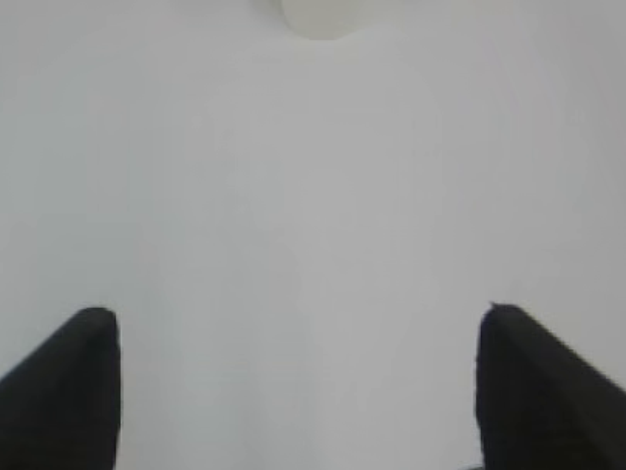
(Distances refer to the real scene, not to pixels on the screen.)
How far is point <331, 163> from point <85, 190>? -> 13.1 cm
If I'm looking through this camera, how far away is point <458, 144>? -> 41.8 cm
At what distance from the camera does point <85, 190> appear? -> 39.6 cm
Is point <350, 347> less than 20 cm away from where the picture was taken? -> No
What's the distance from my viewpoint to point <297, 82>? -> 44.3 cm
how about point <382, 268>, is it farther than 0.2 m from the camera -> Yes
